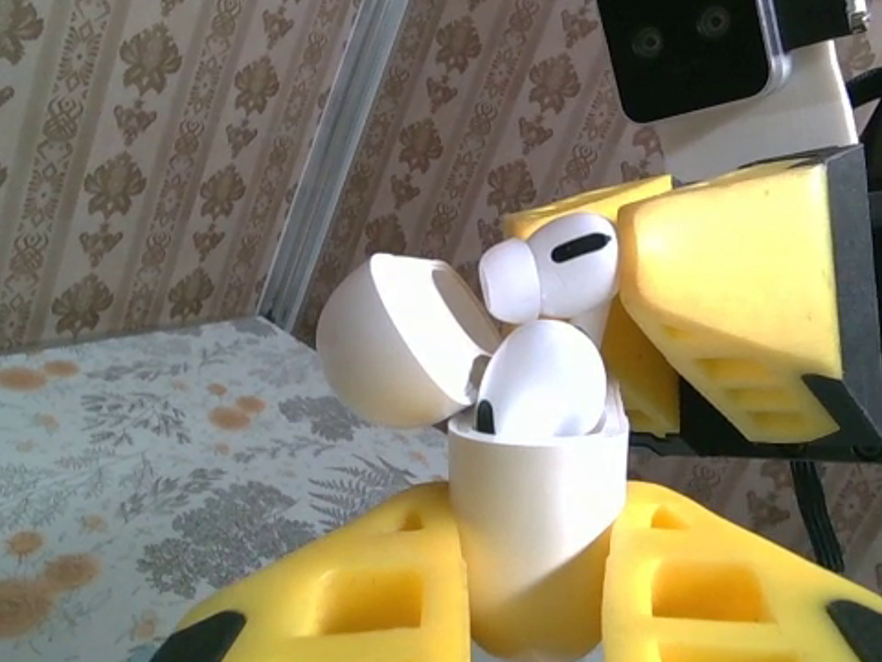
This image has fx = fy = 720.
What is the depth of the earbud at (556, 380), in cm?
8.8
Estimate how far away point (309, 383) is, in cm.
84.0
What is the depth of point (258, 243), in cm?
95.3
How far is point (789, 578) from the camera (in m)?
0.067
